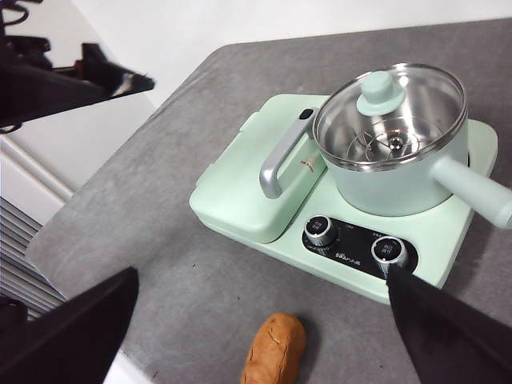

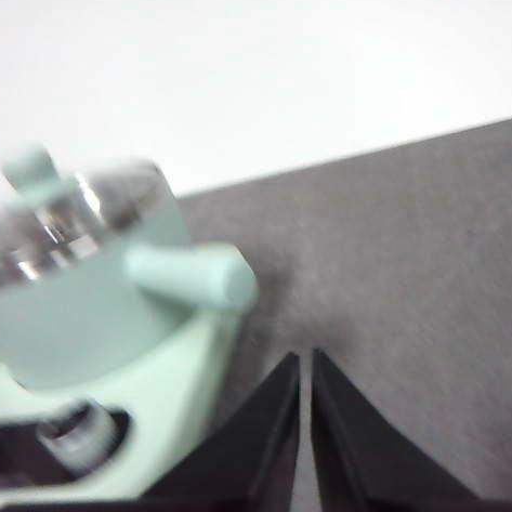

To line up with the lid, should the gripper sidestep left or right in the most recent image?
left
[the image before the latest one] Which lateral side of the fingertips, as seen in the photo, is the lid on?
right
